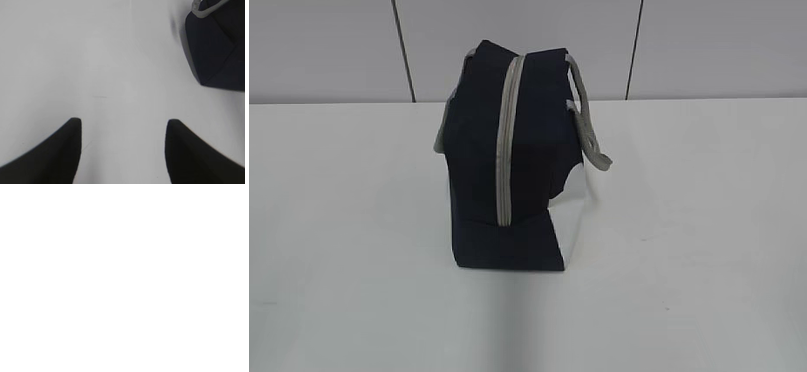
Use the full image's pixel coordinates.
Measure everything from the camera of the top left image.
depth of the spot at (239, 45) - 0.408 m.
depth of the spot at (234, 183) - 0.065 m.
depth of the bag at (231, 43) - 0.416 m.
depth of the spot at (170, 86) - 0.478 m.
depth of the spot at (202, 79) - 0.495 m.
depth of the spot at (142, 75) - 0.485 m.
